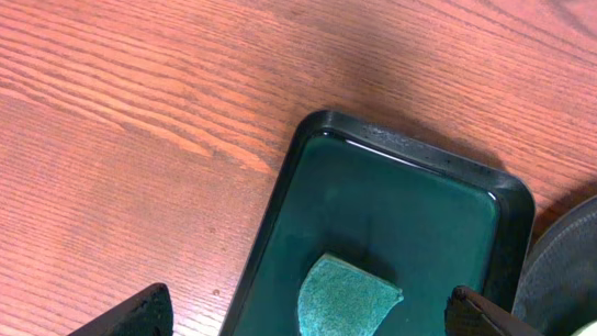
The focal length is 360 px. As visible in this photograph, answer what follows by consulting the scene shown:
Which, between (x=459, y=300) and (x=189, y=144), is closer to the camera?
(x=459, y=300)

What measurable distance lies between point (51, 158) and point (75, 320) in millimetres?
130

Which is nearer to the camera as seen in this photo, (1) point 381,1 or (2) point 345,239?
(2) point 345,239

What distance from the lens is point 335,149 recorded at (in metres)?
0.30

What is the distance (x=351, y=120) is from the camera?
0.29 m

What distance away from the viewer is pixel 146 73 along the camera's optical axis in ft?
1.04

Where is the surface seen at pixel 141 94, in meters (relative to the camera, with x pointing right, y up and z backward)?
(-0.135, 0.062, -0.311)

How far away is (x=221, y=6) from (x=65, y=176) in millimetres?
200

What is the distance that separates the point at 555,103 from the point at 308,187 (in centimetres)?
24.3

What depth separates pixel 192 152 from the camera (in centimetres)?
30.1

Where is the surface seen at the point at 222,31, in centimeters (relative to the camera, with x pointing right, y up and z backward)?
(-6.9, 12.3, -32.8)

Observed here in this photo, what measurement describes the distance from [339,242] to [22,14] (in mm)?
342

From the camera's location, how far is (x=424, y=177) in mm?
298

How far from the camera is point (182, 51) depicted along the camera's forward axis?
32.2 cm

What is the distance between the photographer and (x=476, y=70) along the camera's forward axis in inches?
12.85

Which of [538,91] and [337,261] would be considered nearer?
[337,261]

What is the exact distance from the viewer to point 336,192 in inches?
11.57

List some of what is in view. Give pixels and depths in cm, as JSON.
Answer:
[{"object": "sponge", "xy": [339, 316], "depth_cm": 24.5}]
